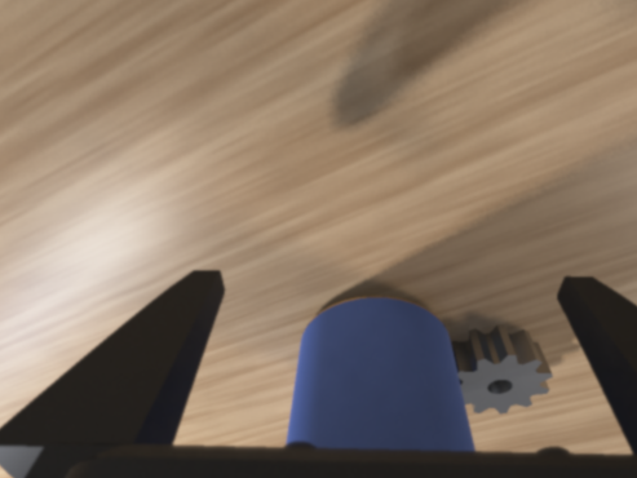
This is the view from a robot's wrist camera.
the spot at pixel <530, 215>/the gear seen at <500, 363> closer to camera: The spot at pixel <530, 215>.
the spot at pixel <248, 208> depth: 0.143 m.
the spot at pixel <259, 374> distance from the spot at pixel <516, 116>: 0.162 m.
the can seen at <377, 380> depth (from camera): 0.129 m.
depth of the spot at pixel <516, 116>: 0.114 m.
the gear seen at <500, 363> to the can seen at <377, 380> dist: 0.064 m.
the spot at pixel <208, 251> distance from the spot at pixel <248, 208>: 0.027 m.
